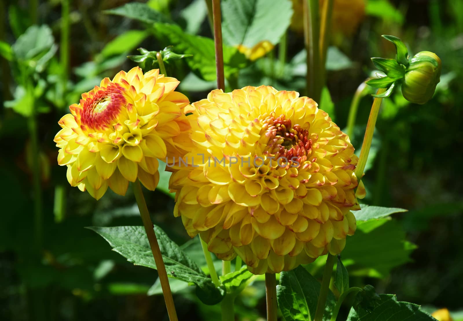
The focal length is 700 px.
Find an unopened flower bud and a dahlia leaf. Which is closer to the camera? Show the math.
Unopened flower bud: at (422, 77), depth ≈ 28.1 cm
Dahlia leaf: at (169, 251), depth ≈ 33.9 cm
Comparison: 28.1 < 33.9
Closer: unopened flower bud
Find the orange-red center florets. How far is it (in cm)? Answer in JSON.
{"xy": [289, 140], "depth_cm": 29.4}
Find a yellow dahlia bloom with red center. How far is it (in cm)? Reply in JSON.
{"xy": [266, 179], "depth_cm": 29.0}
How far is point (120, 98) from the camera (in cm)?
28.7
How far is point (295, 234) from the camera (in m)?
0.281
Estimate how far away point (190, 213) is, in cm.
28.6
